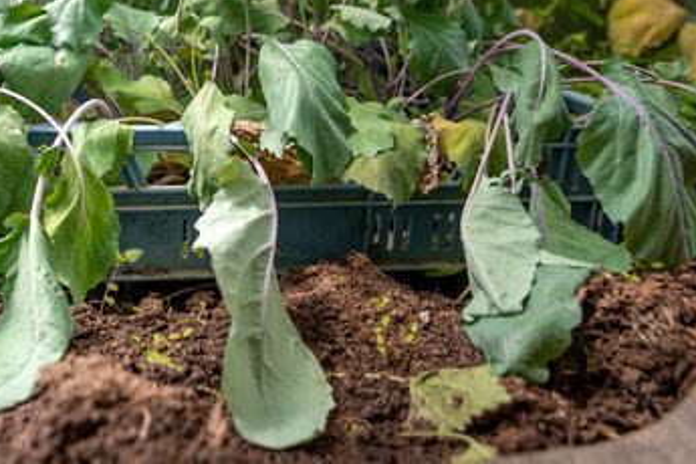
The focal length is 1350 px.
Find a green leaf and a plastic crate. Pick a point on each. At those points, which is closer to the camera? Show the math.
Green leaf: pixel (261, 323), depth ~ 89.7 cm
Plastic crate: pixel (297, 224), depth ~ 104.4 cm
Comparison: 89.7 < 104.4
Closer: green leaf
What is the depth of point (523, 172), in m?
0.984
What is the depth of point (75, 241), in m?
0.937
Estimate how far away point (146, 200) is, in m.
1.023
